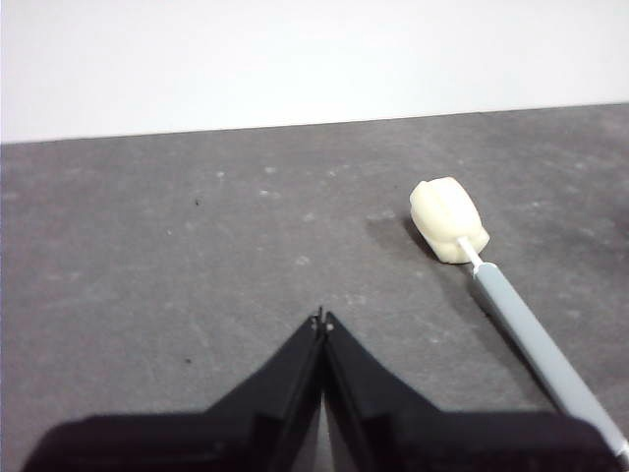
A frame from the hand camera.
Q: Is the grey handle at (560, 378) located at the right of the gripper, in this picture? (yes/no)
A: yes
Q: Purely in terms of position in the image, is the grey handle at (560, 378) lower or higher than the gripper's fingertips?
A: The grey handle at (560, 378) is lower in the image.
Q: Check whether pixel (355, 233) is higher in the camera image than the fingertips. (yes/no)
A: Yes.
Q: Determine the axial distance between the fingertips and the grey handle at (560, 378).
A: Estimated 10.5 cm.
